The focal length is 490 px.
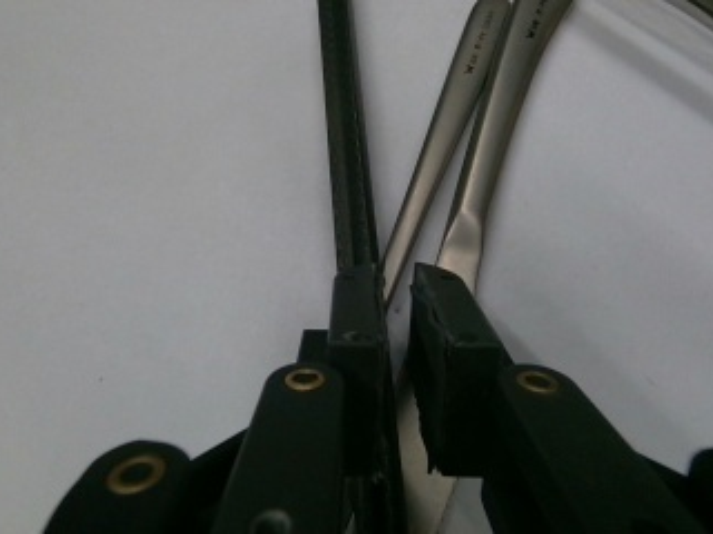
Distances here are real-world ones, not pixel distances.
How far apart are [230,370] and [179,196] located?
0.182 ft

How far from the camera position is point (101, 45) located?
16.9 cm

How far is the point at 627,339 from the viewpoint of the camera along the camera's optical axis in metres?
0.118

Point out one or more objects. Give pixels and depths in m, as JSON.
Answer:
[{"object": "black chopstick", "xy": [346, 134], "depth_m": 0.140}]

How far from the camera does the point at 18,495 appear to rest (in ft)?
0.367

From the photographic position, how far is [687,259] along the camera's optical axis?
12.4cm

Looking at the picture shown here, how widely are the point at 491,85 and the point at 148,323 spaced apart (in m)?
0.120

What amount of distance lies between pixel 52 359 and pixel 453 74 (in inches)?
5.57

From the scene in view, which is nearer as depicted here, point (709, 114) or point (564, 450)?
point (564, 450)

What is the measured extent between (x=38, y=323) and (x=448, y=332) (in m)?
0.115

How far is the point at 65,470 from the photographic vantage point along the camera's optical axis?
11.4 centimetres

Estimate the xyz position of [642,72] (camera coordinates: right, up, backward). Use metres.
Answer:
(0.088, 0.060, -0.149)

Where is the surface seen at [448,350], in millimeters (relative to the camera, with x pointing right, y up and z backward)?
(13, -12, -71)

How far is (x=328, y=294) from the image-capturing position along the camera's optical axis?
4.82 inches

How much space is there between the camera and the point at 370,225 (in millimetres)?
122

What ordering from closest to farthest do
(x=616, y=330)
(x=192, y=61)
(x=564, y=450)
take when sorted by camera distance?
1. (x=564, y=450)
2. (x=616, y=330)
3. (x=192, y=61)

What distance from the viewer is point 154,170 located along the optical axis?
0.146 m

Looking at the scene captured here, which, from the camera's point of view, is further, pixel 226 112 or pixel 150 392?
pixel 226 112
